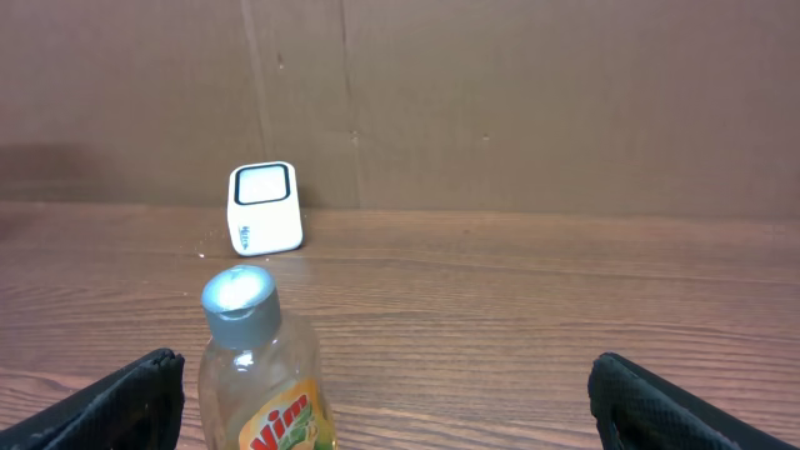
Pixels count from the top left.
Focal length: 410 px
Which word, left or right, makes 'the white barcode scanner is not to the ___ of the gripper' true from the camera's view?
right
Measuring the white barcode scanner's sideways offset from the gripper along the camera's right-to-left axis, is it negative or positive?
positive
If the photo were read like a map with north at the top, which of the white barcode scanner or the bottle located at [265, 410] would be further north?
the white barcode scanner
